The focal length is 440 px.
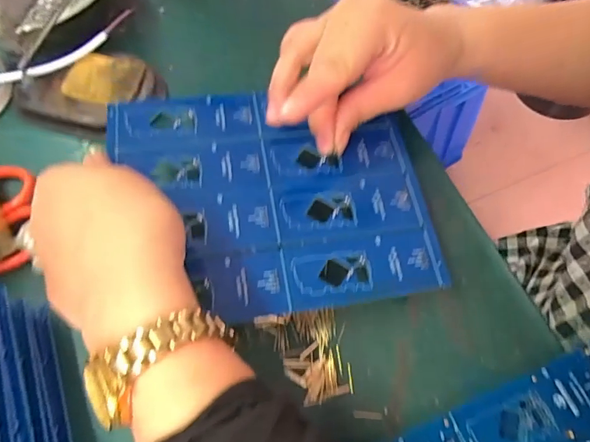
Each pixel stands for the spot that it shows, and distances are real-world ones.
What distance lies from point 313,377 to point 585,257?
17.8cm

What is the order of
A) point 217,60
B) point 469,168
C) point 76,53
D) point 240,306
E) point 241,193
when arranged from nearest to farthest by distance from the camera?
point 240,306 < point 241,193 < point 76,53 < point 217,60 < point 469,168

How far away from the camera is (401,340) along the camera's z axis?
260 mm

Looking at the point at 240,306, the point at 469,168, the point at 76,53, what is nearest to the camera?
the point at 240,306

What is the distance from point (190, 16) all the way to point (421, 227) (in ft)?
0.949

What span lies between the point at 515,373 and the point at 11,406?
0.894 ft

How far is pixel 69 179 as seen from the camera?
0.717 ft

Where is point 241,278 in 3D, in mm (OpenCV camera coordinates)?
(-29, 32, 244)

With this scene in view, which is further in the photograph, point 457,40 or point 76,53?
point 76,53

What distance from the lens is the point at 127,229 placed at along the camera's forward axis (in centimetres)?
19.2

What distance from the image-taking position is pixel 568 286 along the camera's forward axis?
259 mm

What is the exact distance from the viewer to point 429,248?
0.258m

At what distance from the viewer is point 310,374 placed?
25.3cm

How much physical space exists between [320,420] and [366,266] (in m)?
0.090

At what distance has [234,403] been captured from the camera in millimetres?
150

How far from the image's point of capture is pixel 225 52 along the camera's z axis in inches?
16.80

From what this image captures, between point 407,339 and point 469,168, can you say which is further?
point 469,168

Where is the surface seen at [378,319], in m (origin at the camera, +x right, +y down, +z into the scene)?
(0.052, 0.062, 0.266)

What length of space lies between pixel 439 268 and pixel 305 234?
8.3cm

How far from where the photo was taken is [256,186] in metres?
0.274

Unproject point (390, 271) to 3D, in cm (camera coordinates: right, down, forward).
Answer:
(5.6, 3.0, 25.1)

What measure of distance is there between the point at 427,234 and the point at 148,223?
159 mm
